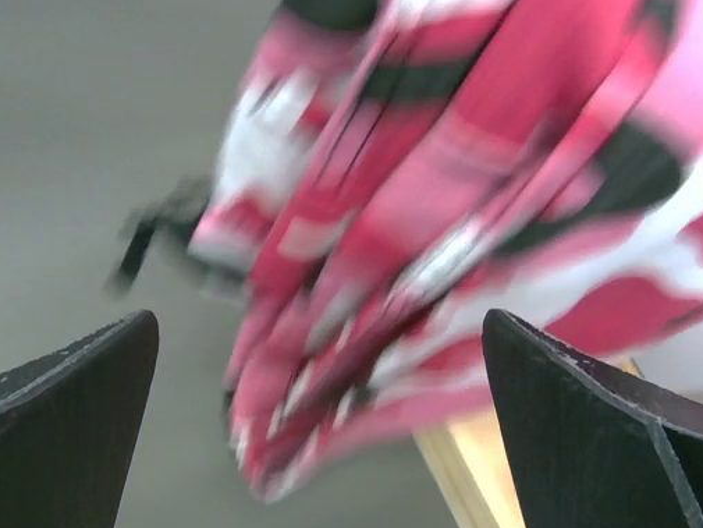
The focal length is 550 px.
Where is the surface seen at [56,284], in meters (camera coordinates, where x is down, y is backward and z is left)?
(0.016, -0.408, 0.226)

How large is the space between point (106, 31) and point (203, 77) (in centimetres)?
10.6

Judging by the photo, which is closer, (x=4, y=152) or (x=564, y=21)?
(x=564, y=21)

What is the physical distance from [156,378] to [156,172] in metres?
0.190

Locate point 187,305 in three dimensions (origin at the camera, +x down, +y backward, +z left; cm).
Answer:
(3.4, -44.3, 13.5)

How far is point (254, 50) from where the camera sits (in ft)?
2.004

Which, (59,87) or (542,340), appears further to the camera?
(59,87)

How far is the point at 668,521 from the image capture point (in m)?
0.072

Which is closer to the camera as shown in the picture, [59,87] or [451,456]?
[451,456]

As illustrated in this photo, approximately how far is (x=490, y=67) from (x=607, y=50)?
3.0 cm

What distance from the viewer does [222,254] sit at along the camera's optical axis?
252 mm

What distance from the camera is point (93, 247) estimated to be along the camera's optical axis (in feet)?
1.421

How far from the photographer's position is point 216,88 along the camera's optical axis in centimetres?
56.1

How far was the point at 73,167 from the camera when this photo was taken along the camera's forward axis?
1.497 ft

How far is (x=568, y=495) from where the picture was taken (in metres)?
0.100

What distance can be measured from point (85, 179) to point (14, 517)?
431 mm

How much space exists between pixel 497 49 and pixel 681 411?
3.96 inches

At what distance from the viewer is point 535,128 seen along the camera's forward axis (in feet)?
0.510

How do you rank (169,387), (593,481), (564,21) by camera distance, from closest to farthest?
1. (593,481)
2. (564,21)
3. (169,387)

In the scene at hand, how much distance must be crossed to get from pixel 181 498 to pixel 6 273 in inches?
8.28

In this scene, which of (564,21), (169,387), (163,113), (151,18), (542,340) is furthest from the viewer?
(151,18)

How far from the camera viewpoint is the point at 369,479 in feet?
1.445

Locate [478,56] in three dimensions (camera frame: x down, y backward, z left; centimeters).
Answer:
(-5.6, -14.7, -3.4)
